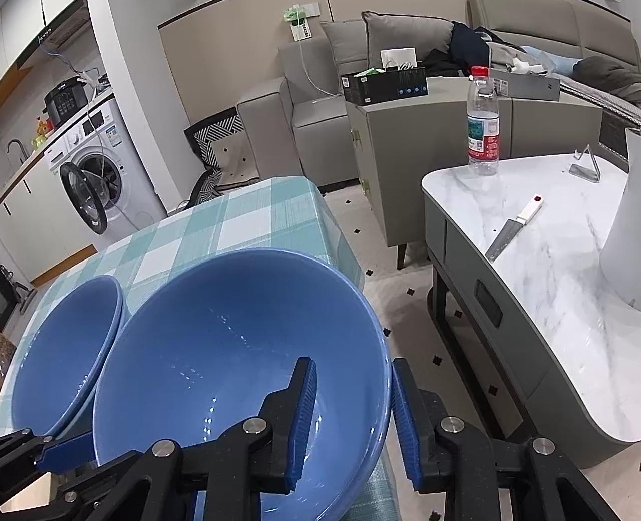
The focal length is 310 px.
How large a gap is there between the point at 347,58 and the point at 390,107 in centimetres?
107.1

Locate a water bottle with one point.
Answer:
[482, 121]

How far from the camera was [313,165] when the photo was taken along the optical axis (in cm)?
128.3

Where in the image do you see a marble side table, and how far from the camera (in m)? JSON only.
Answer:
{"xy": [587, 306], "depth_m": 0.267}

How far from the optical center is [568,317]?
268mm

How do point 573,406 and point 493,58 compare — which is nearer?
point 573,406

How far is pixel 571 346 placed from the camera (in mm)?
241

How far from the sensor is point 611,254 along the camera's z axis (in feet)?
0.90

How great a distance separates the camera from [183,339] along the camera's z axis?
19.0cm

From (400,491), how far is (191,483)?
0.58m

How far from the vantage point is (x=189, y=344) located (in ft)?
0.63

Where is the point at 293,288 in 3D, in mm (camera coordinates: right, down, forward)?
(-16, 16, 179)

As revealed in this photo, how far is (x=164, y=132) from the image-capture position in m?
1.45

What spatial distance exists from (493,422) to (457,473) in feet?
2.00

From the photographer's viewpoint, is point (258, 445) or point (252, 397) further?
point (252, 397)

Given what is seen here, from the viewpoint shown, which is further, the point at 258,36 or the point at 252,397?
the point at 258,36

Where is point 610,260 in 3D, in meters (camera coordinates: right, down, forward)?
(0.389, -0.014, 0.276)

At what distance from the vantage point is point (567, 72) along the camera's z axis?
39.46 inches

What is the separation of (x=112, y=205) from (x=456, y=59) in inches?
75.87

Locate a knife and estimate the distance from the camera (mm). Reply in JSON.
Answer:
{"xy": [512, 231], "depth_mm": 396}
